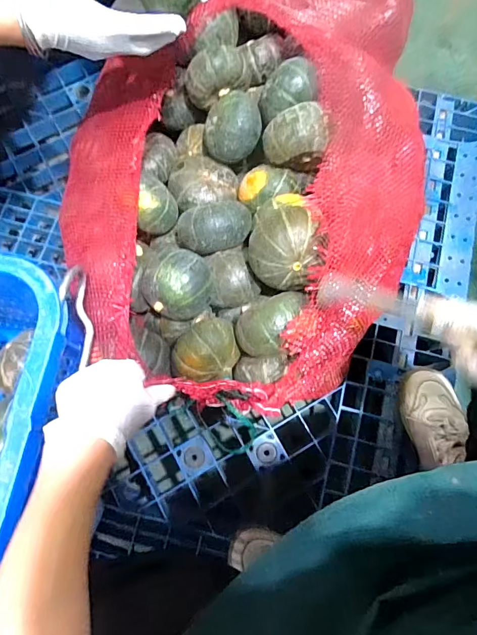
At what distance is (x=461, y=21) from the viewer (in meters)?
0.985

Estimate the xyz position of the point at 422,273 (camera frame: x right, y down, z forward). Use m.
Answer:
(0.327, -0.079, 0.697)

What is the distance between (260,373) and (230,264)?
0.476ft

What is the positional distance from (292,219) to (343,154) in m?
0.136

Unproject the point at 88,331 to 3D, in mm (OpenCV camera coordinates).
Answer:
(-175, 17, 456)

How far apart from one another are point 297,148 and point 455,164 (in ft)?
1.365

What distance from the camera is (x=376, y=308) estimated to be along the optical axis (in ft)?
1.626

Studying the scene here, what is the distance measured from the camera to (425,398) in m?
0.601

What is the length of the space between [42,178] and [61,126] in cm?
12.2

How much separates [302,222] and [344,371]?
0.805 ft

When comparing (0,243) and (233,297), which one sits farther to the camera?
(0,243)

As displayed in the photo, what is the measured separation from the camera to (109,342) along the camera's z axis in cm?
46.3

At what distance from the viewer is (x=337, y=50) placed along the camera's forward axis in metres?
0.516

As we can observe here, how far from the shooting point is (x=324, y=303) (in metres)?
0.430

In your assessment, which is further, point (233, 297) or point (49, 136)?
point (49, 136)

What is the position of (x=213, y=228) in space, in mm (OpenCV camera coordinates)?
(-31, -108, 478)

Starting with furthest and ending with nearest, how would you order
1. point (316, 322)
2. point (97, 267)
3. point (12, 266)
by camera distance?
point (97, 267)
point (316, 322)
point (12, 266)

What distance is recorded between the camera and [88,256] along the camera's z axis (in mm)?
499

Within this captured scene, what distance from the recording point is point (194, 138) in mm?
603

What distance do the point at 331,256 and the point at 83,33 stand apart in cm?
34.7

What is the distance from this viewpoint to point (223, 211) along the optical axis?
48.5cm

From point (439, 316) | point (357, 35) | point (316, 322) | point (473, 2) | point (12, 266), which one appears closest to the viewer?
point (439, 316)

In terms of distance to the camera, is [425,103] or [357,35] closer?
[357,35]
